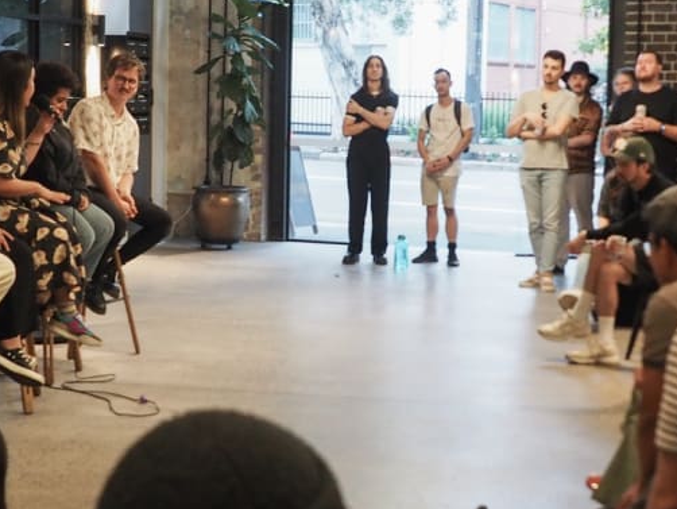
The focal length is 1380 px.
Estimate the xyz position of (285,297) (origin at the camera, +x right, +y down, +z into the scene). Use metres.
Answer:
(-0.34, 0.28, 8.84)

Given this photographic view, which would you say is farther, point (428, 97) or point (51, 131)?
point (428, 97)

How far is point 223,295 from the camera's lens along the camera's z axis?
351 inches

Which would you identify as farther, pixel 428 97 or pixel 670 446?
pixel 428 97

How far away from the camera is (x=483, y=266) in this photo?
10.6 metres

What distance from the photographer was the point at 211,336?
24.3ft

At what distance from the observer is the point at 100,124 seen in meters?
6.92

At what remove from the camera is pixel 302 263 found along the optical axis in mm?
10668

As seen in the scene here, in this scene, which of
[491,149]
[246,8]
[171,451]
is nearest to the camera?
[171,451]

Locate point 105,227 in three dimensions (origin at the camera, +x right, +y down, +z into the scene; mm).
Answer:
(-1122, -130, 6605)

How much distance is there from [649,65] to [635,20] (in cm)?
174

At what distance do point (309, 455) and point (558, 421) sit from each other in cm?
481

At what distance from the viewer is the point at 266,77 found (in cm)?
1220

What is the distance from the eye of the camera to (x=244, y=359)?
6.80 meters

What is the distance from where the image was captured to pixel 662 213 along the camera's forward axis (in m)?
3.11

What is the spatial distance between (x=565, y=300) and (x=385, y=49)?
210 inches

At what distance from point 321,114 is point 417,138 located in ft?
6.50

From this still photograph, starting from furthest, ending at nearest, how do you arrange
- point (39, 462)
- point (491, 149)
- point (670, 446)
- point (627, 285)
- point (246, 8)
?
point (491, 149), point (246, 8), point (627, 285), point (39, 462), point (670, 446)

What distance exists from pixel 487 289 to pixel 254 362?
307cm

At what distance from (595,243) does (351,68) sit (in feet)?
18.9

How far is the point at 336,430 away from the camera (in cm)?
550

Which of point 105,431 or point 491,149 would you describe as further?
point 491,149

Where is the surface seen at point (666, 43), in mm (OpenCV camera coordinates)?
(2663, -1708, 11170)
